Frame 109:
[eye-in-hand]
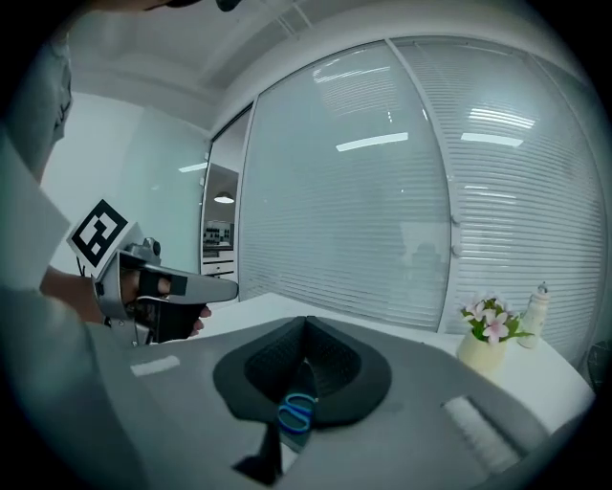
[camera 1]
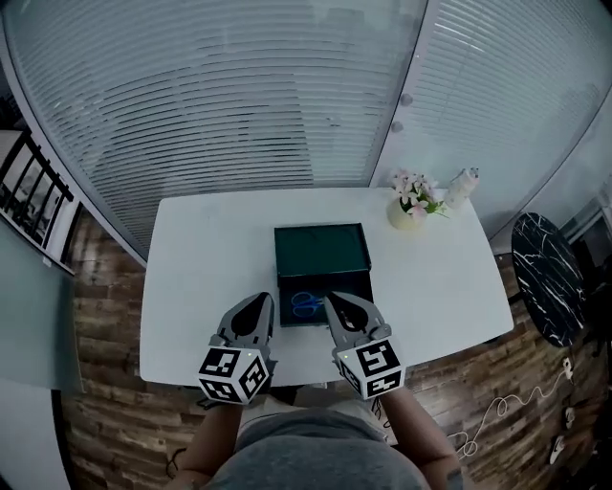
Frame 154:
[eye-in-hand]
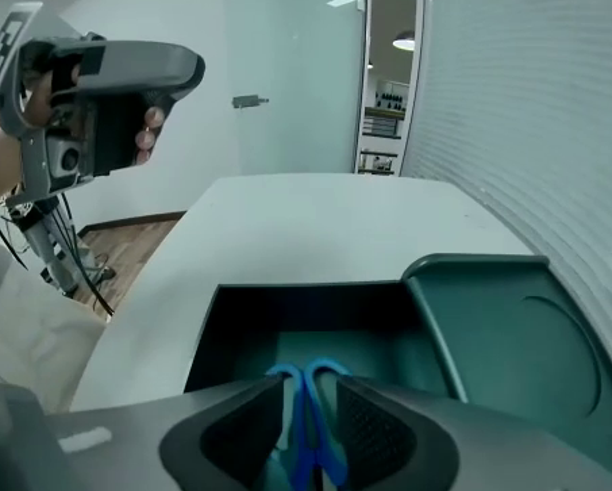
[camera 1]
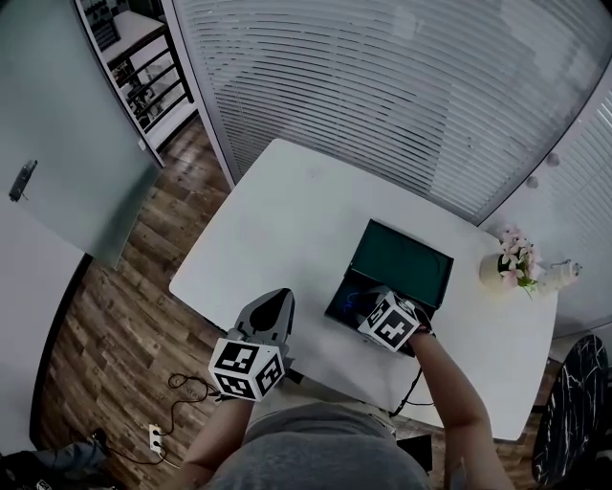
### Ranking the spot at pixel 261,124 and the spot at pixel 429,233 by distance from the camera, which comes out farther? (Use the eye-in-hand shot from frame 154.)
The spot at pixel 261,124

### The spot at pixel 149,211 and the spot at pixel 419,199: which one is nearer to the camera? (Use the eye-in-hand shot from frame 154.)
The spot at pixel 419,199

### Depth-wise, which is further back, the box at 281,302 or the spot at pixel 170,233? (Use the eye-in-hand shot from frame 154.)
The spot at pixel 170,233

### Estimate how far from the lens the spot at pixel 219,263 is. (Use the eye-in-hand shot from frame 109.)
About 2294 mm

